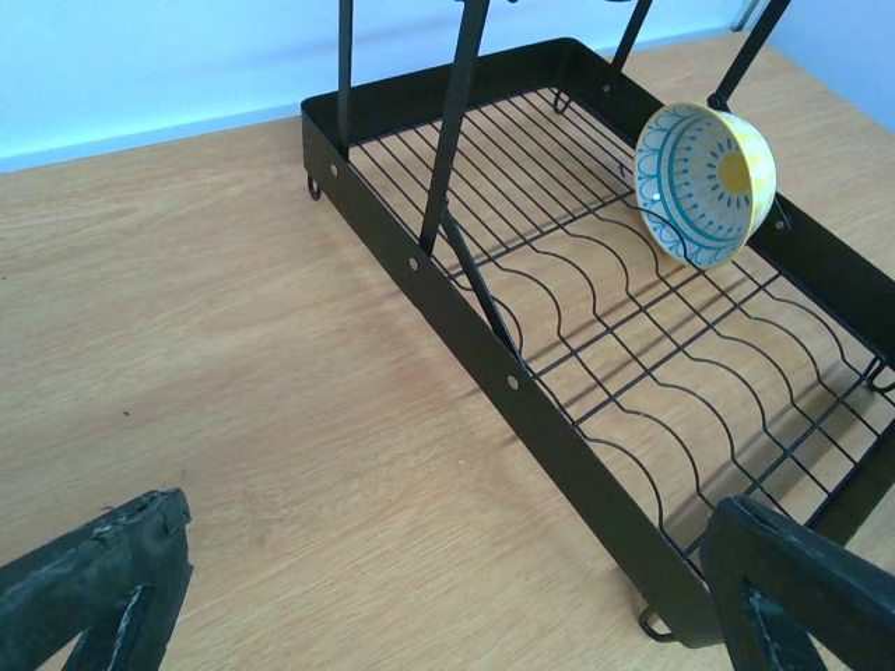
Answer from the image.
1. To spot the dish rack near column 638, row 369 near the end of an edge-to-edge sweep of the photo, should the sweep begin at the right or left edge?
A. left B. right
A
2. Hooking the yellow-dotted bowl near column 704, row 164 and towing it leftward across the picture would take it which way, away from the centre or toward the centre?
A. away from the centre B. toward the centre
B
